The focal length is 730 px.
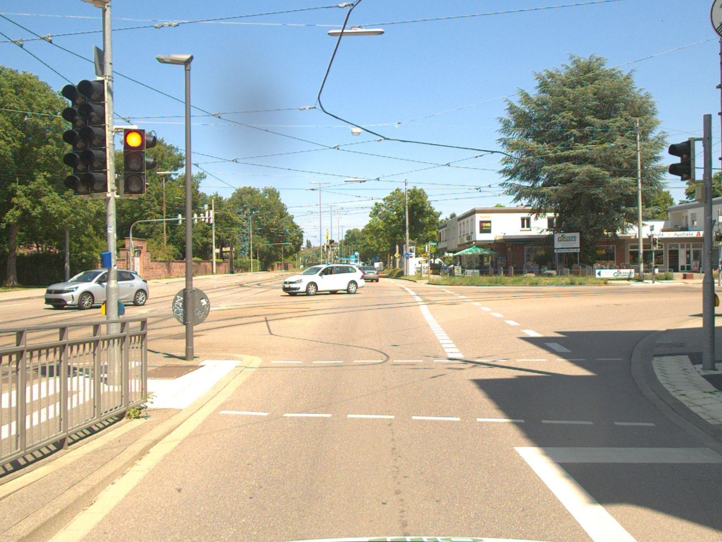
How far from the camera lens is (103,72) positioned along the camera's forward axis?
941 cm

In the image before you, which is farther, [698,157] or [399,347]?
[399,347]

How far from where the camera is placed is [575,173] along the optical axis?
58224mm

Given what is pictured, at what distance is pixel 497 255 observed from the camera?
69663mm

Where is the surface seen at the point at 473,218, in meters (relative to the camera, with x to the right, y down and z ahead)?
(12.02, -5.37, 77.70)

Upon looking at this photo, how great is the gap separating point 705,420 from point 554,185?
58327mm

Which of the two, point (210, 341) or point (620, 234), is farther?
point (620, 234)

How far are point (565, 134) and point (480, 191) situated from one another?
23.3 m

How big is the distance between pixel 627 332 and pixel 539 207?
160ft

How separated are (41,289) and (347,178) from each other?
22.6 m

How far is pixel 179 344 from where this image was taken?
14519 millimetres

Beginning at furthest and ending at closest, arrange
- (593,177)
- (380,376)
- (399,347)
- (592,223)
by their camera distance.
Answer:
1. (592,223)
2. (593,177)
3. (399,347)
4. (380,376)

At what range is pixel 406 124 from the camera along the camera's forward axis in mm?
38045

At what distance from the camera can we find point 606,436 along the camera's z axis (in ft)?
22.0

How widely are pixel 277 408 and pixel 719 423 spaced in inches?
179

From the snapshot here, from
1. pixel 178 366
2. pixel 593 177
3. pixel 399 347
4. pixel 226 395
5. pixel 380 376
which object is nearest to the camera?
pixel 226 395

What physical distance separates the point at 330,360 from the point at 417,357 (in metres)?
1.47

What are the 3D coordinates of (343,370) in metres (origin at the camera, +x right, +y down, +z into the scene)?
(-0.26, 1.40, 10.79)

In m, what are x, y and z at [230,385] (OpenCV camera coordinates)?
(-1.70, 1.43, 9.59)

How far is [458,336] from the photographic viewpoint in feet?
50.8

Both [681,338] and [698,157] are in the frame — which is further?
[681,338]

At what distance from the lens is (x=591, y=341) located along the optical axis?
1432cm

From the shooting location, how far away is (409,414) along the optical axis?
7.66 m
